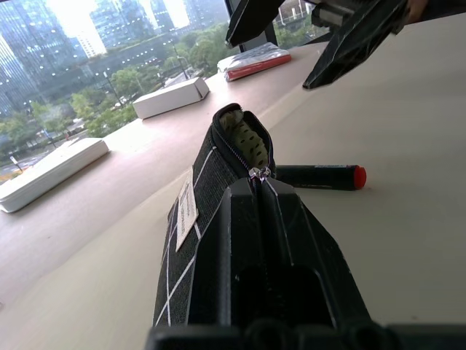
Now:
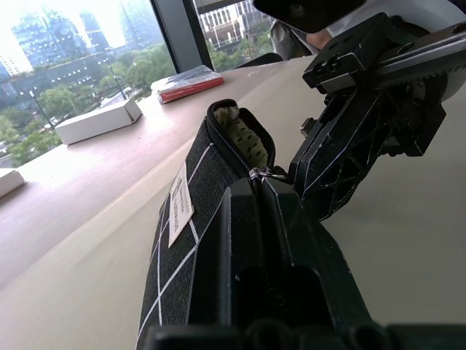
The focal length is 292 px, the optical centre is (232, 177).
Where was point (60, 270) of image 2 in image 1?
[148, 224]
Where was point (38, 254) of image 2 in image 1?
[128, 210]
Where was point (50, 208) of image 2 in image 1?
[133, 173]
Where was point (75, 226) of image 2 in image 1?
[157, 189]
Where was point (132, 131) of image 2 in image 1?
[201, 107]
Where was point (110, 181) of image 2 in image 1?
[184, 152]
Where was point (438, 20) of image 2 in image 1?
out of view
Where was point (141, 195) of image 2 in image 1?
hidden
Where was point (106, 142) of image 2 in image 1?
[177, 117]
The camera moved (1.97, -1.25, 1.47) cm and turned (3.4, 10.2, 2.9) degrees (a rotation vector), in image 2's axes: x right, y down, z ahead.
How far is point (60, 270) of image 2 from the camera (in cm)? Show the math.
Match in image 1: (148, 224)
Lens distortion: small
Corrected for the turn = (148, 224) rotated by (-3.4, -10.2, -2.9) degrees = (90, 252)
Disparity in x = 90 − 60 = 30 px
Pixels from centre = 90 − 232 = -142 px
Depth = (focal length × move right − pixels from centre × move ahead) / disparity = (292 × 1.97 − (-142) × 1.47) / 30 = (575.24 − (-208.74)) / 30 = 783.98 / 30 = 26.1 cm
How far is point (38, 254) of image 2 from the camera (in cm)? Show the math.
Match in image 1: (128, 210)
Lens distortion: small
Corrected for the turn = (128, 210) rotated by (-3.4, -10.2, -2.9) degrees = (66, 238)
Disparity in x = 66 − 38 = 28 px
Pixels from centre = 66 − 232 = -166 px
Depth = (focal length × move right − pixels from centre × move ahead) / disparity = (292 × 1.97 − (-166) × 1.47) / 28 = (575.24 − (-244.02)) / 28 = 819.26 / 28 = 29.3 cm
